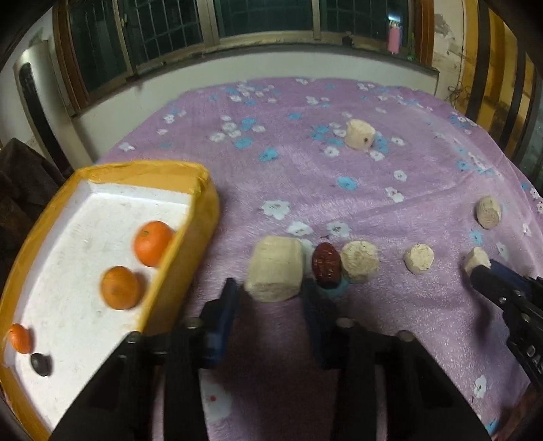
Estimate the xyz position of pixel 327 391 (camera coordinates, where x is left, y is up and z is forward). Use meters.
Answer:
(-0.032, -0.088, 0.085)

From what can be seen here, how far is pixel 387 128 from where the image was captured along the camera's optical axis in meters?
0.257

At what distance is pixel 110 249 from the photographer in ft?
0.498

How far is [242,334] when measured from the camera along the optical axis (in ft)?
0.363

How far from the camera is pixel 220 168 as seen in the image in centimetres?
21.4

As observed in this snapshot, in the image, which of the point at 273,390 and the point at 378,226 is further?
the point at 378,226

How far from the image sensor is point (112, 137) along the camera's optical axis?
1208 mm

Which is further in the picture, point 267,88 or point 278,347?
point 267,88

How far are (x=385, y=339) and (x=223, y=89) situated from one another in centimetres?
51.5

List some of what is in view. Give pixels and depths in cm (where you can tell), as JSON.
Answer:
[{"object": "red date", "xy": [326, 263], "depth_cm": 12.1}, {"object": "big pale chunk", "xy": [275, 270], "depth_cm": 10.8}, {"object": "floral cloth", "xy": [305, 176], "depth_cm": 19.1}, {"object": "small dark fruit", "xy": [41, 364]}, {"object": "tray", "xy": [204, 204], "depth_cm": 13.6}]

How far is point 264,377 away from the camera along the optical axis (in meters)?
0.094

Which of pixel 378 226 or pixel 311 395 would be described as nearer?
pixel 311 395

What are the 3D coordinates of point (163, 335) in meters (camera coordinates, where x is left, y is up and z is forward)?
(0.046, -0.046, 0.073)

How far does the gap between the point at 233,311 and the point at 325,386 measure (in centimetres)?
6.7

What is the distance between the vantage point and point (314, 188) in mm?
179

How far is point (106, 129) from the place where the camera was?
3.730 ft

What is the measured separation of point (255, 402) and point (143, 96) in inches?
61.15

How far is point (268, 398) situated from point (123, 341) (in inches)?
3.09
